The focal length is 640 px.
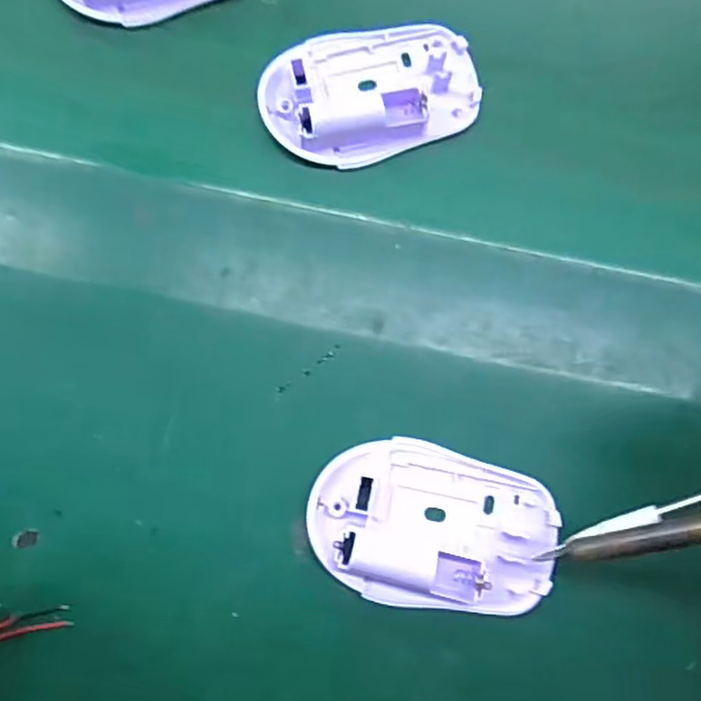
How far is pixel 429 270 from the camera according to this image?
0.273 m

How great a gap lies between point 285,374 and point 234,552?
2.91 inches

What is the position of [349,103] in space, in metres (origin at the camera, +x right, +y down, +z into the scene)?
(-0.001, -0.111, 0.289)

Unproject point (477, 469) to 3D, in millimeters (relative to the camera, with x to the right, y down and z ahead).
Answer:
(51, 48, 260)

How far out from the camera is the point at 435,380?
10.91 inches

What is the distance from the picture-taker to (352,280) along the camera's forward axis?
0.895 ft

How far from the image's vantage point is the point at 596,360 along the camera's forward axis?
0.268 meters

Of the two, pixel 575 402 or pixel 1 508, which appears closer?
pixel 1 508

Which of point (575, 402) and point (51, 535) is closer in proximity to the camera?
point (51, 535)

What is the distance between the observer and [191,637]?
0.834 feet

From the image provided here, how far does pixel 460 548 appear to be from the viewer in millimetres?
253

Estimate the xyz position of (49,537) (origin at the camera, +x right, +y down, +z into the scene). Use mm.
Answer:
(-119, 74, 254)

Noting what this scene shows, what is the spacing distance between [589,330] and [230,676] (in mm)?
201

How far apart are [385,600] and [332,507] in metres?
0.042

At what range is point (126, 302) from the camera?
26.7cm

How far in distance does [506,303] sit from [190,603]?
17.8cm

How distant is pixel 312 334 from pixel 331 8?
155 mm

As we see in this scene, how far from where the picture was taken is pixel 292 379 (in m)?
0.266

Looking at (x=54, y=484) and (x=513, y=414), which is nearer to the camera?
(x=54, y=484)

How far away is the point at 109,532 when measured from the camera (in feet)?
0.841

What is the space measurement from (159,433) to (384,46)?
0.197 metres
